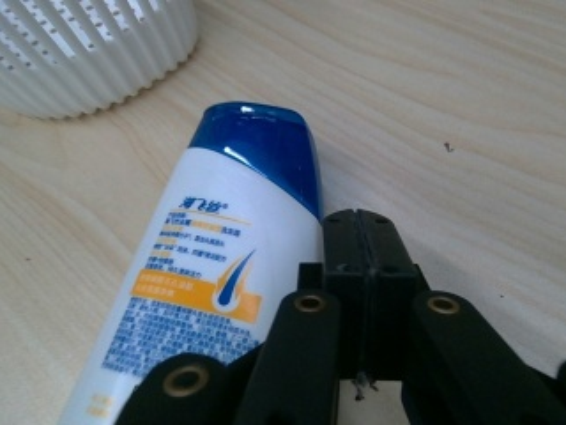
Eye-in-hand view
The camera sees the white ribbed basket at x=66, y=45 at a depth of 0.156 m.
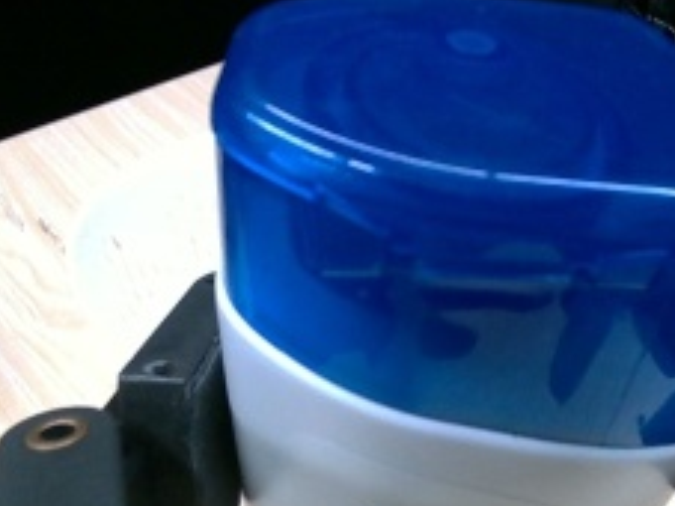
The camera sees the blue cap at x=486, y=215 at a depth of 0.051 m.
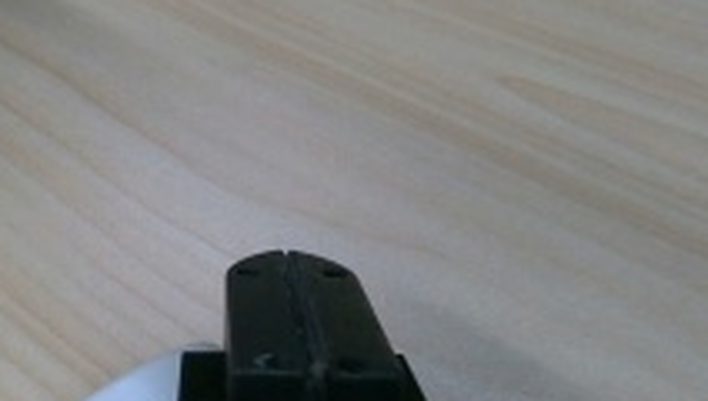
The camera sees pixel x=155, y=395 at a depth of 0.087 m.
